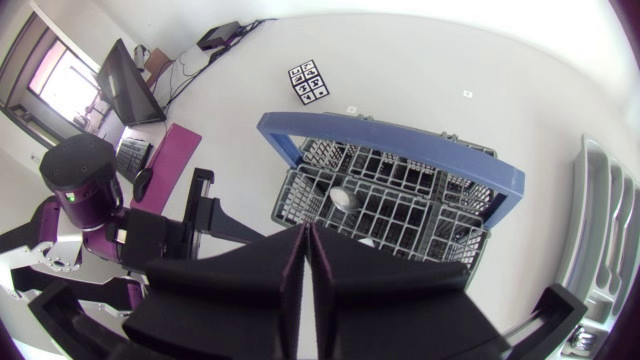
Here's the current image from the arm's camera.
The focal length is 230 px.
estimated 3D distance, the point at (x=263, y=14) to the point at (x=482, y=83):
827 mm
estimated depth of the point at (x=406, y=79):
404 mm
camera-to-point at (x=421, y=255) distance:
167 mm
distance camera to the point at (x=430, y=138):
119 mm
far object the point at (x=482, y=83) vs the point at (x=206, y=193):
the point at (x=482, y=83)
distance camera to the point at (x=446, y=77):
370 mm
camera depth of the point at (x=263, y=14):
763 mm
